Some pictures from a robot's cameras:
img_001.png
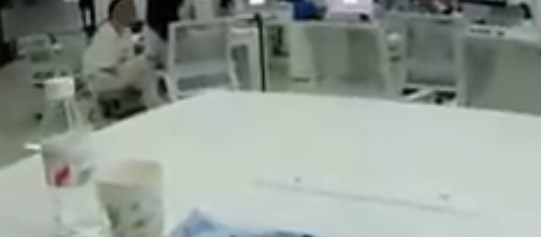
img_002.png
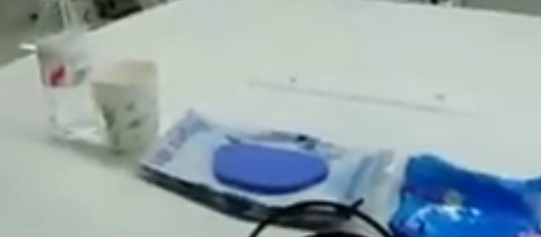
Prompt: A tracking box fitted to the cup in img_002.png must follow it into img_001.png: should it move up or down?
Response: down

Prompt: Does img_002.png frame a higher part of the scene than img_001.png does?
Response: no

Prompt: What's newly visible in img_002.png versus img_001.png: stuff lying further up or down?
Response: down

